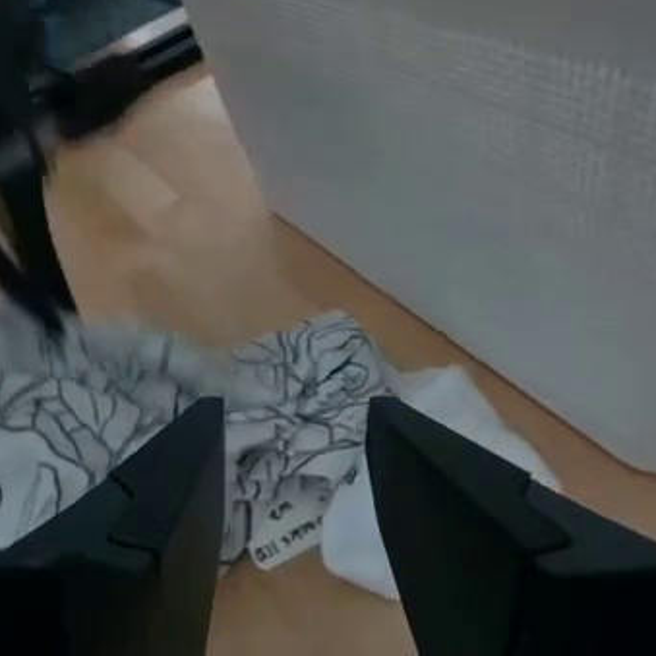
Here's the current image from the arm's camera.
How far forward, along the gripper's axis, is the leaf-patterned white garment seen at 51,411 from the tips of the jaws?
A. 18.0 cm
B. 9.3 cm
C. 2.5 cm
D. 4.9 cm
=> A
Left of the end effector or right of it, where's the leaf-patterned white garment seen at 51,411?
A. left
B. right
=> A
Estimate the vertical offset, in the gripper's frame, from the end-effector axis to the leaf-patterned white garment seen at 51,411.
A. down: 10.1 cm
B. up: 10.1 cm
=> A
